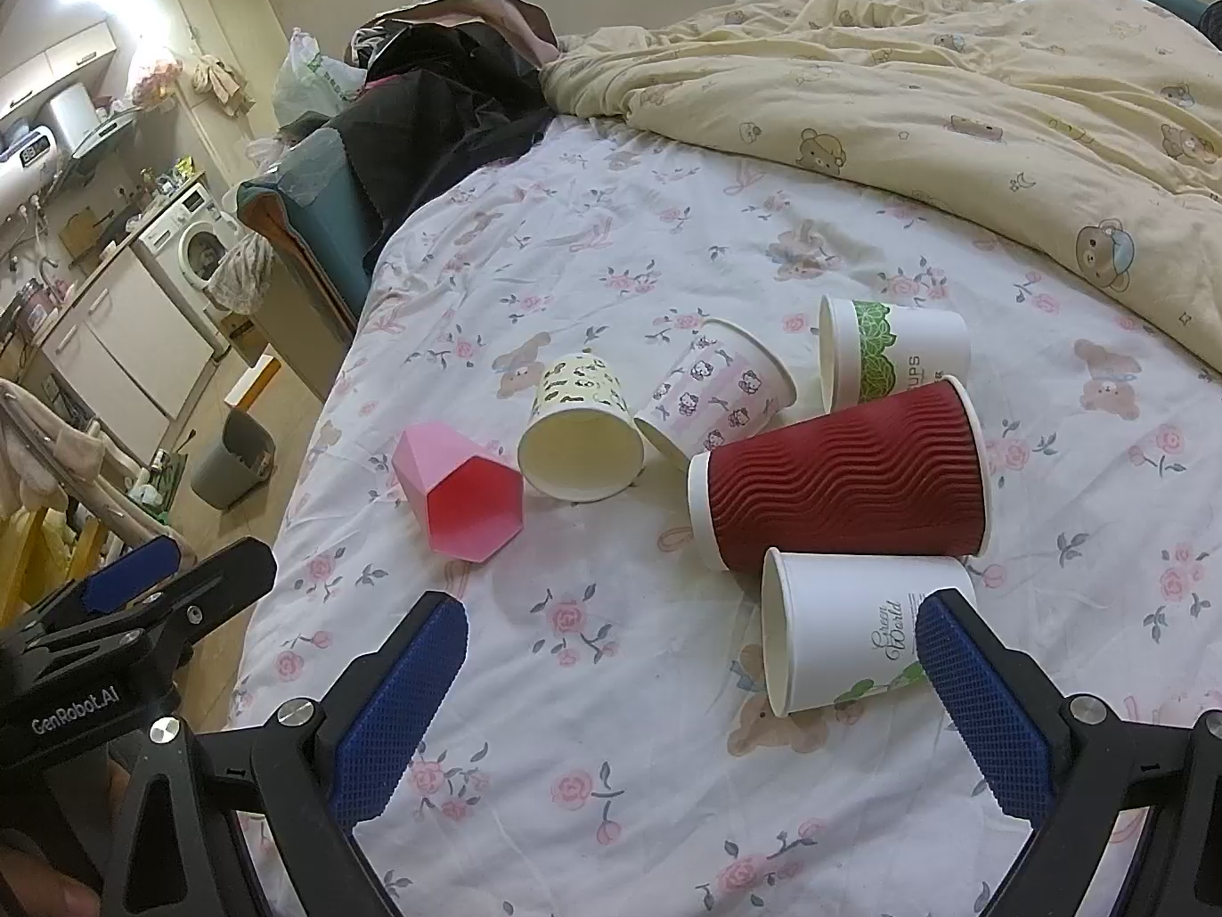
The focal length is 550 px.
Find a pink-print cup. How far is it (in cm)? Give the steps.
Pixel: (729, 383)
Endpoints: (675, 462), (762, 344)
Size in the image = sqrt((762 - 675)^2 + (462 - 344)^2) = 147 px
Real size ≈ 7.7 cm
Distance from the camera = focal length * real size / size in the image = 550 * 7.7 / 147 = 28.8 cm
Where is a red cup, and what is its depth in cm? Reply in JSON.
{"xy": [888, 476], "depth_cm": 21.4}
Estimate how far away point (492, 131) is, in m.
0.887
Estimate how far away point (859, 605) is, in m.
0.188
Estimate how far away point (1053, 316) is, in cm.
31.1
